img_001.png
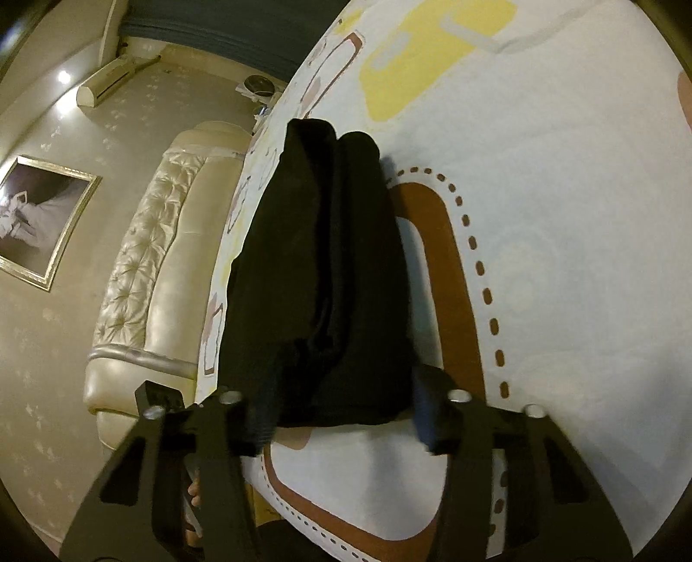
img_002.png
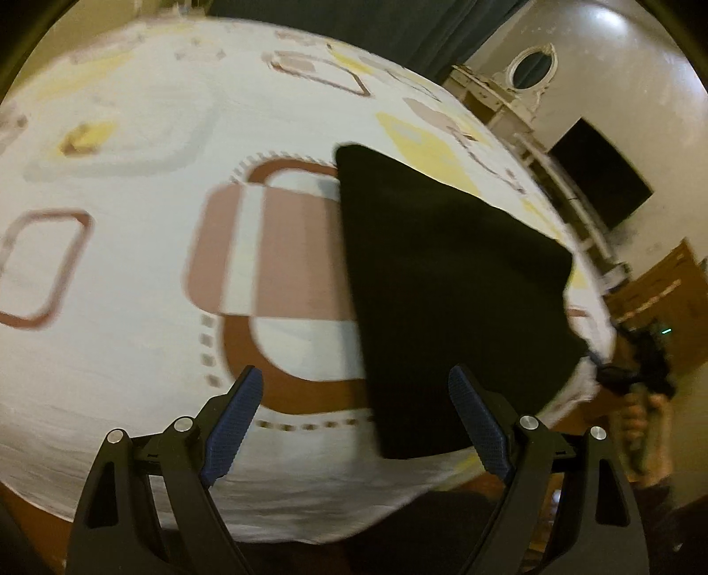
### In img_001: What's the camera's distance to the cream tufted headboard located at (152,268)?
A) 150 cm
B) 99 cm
B

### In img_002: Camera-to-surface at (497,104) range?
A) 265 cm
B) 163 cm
B

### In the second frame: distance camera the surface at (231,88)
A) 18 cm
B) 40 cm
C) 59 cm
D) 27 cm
D

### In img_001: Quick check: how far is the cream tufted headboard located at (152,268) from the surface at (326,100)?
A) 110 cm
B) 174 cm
A

